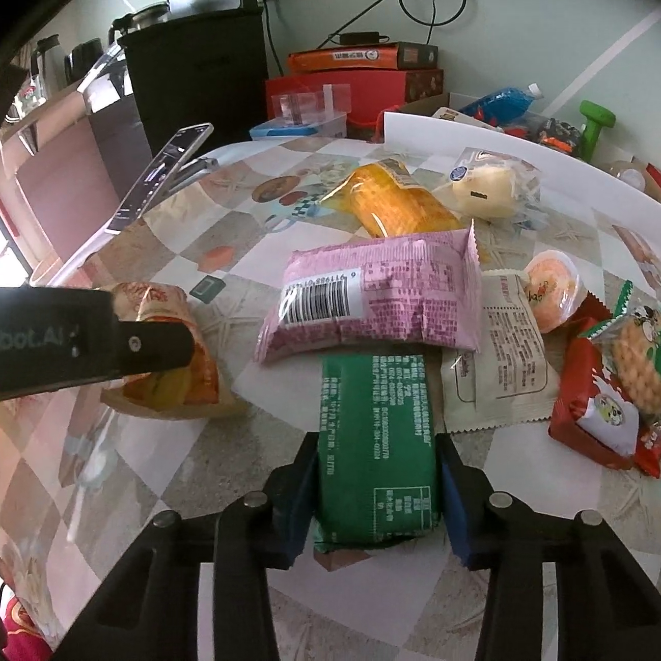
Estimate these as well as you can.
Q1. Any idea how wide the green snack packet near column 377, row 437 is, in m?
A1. 0.040 m

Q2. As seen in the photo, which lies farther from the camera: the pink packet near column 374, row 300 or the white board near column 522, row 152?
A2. The white board

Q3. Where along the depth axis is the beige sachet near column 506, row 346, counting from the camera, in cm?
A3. 13.6 cm

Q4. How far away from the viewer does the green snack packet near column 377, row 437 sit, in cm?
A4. 10.5 cm

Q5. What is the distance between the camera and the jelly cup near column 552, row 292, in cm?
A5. 14.2 cm

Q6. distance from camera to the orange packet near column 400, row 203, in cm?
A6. 15.9 cm

